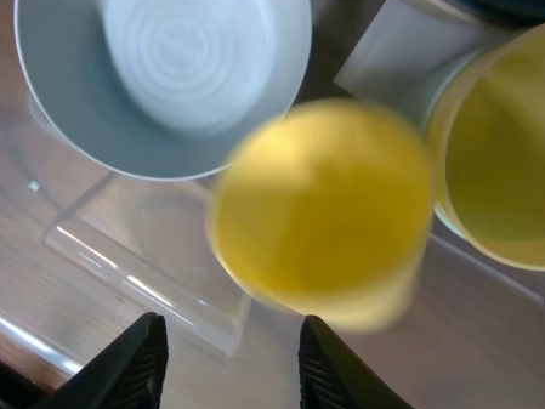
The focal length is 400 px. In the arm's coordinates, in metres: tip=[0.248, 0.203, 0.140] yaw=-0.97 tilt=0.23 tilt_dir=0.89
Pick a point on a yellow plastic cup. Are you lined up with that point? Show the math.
Yellow plastic cup: at (341, 142)
Spot straight below the gripper: (246, 206)
Offset right in the image ≈ 0.038 m
Offset up in the image ≈ 0.044 m
Image right, in the arm's axes = (cos(yaw), sin(yaw)) = (cos(-0.97), sin(-0.97)) = (0.565, -0.825)
Image up, in the arm's axes = (-sin(yaw), cos(yaw)) = (0.825, 0.565)
Move = offset right × image right + offset up × image up = 0.038 × (0.565, -0.825) + 0.044 × (0.825, 0.565) = (0.058, -0.006) m
Target = tip + move = (0.248, 0.203) + (0.058, -0.006) = (0.306, 0.197) m
Distance to move = √(0.058² + (-0.006)²) = 0.058 m
Lined up (within 0.02 m)? 0.058 ≥ 0.02, so no
